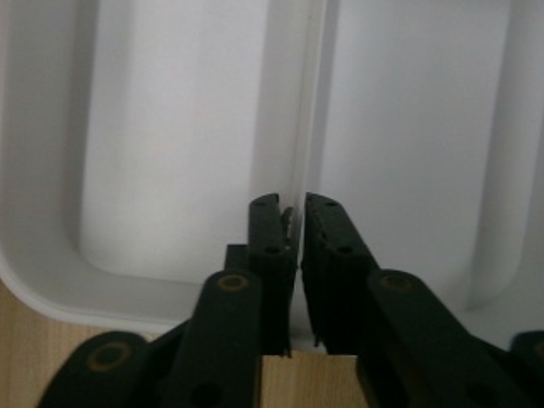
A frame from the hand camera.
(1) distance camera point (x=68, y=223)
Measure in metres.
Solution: 0.114 metres
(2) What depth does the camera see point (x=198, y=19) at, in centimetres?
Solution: 11.5 centimetres
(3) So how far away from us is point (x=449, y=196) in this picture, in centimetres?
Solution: 12.3 centimetres
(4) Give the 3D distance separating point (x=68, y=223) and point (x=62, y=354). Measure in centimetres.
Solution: 4.6 centimetres
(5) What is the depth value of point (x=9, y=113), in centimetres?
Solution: 8.9 centimetres
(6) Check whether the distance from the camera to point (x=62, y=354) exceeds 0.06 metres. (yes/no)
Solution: yes
